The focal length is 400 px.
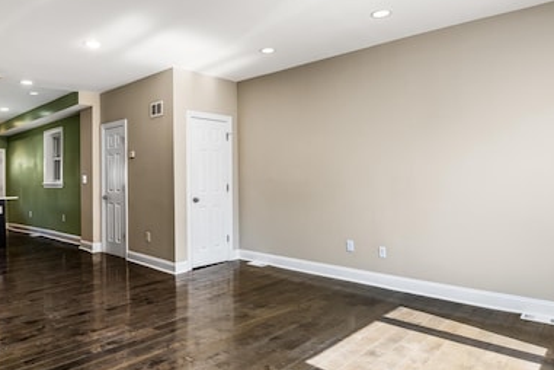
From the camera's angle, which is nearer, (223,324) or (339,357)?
(339,357)

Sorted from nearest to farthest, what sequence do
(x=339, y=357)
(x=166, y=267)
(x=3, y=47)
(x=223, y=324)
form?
(x=339, y=357) → (x=223, y=324) → (x=3, y=47) → (x=166, y=267)

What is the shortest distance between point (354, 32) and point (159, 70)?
100 inches

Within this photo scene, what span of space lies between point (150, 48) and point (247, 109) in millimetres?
1883

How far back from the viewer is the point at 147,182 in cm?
538

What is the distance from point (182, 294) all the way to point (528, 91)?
373cm

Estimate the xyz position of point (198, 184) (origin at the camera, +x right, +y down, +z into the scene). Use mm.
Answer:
(-1090, -18, 5314)

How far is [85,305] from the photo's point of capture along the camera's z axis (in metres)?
3.72

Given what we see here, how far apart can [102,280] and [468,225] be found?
404 centimetres

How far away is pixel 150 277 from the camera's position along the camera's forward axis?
4.80 metres

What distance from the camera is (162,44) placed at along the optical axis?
4.05m

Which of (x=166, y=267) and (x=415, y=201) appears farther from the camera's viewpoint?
(x=166, y=267)

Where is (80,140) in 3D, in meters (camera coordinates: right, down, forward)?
(-3.50, -0.79, 6.72)

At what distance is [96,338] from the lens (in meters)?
2.96

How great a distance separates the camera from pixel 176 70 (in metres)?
4.95

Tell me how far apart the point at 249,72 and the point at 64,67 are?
93.5 inches

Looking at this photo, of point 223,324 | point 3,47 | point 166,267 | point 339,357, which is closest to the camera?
point 339,357

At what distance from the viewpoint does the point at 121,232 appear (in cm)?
599

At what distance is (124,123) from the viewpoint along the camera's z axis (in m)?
5.76

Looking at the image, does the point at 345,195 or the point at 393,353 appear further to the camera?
the point at 345,195

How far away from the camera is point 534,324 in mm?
3455

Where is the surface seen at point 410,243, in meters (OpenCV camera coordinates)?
(1.37, 0.60, 4.30)

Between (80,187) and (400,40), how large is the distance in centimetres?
567
